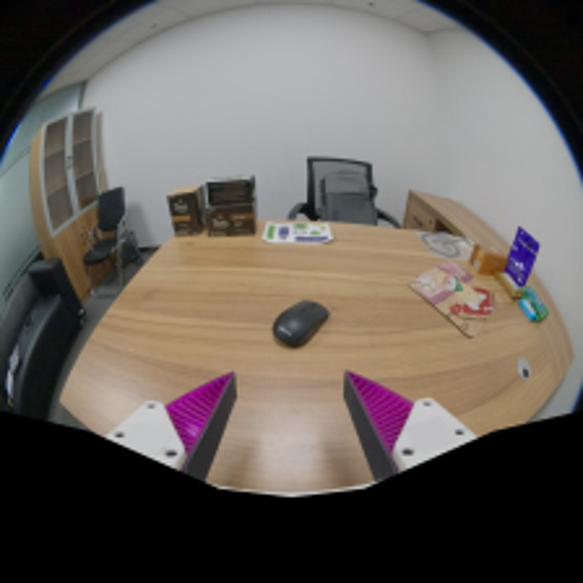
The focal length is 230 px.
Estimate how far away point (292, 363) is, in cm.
32.6
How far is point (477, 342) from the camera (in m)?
0.34
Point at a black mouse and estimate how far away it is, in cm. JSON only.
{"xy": [295, 326], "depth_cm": 34.6}
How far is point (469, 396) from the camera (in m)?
0.25
